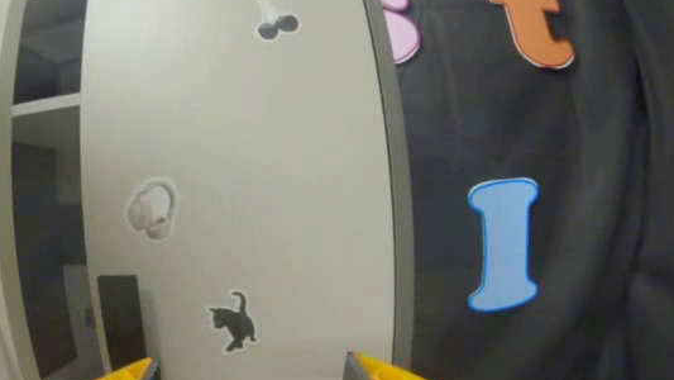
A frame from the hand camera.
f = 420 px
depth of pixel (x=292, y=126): 12.5 inches
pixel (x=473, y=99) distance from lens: 31.7 inches
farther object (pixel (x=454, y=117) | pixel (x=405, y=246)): pixel (x=454, y=117)
